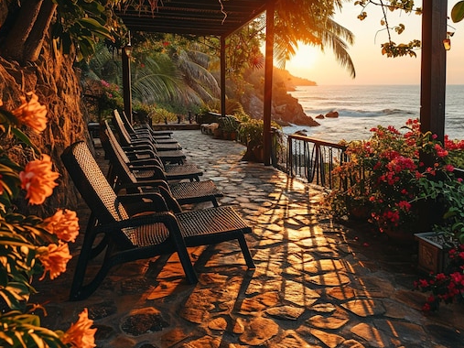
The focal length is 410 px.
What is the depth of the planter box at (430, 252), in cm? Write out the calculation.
Edge pixels: (430, 231), (430, 274)
Actual size ~ 30.6 cm
Size in the image = 274 - 231 = 43 px
Depth = focal length * actual size / size in the image = 410 * 30.6 / 43 = 291.8 cm
